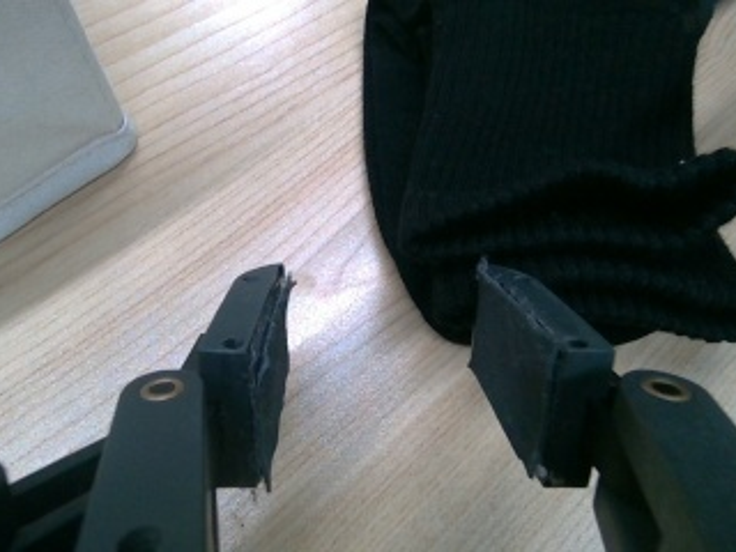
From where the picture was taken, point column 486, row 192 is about 11.1 centimeters away.
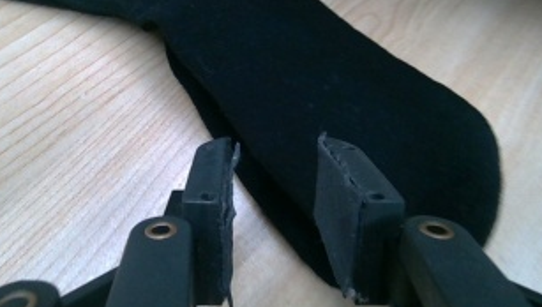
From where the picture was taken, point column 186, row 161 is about 14.1 centimeters away.
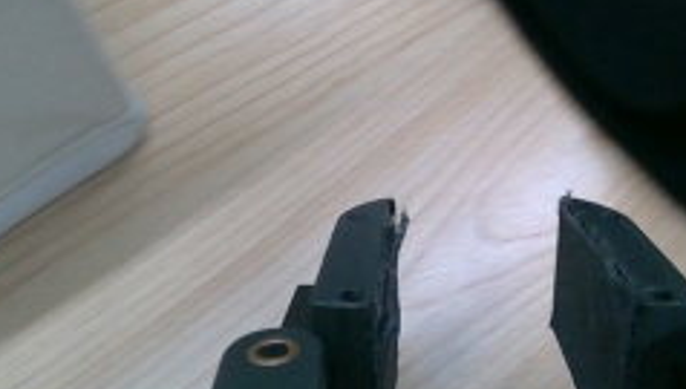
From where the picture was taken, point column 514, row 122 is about 15.8 centimeters away.
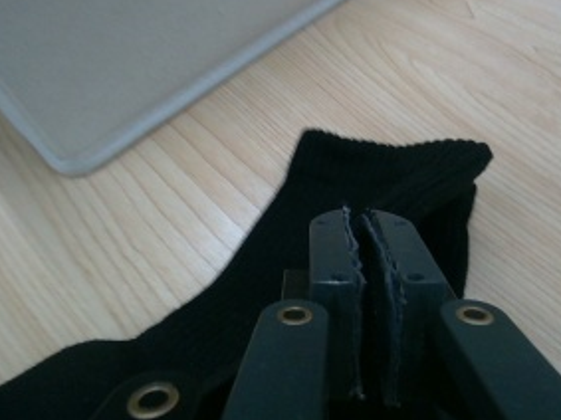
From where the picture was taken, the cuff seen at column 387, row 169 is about 16.7 centimeters away.
